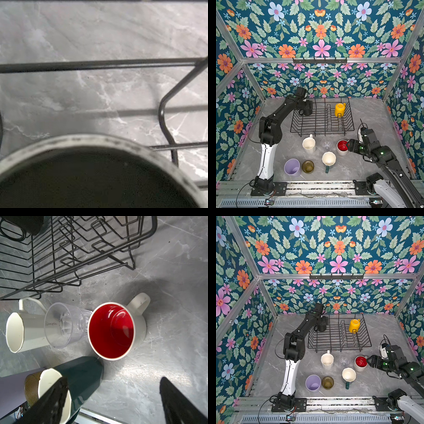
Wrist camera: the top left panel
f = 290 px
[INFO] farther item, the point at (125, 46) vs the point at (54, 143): point at (125, 46)
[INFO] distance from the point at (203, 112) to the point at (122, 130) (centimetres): 6.2
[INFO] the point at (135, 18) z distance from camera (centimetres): 21.2
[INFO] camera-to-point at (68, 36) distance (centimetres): 20.1
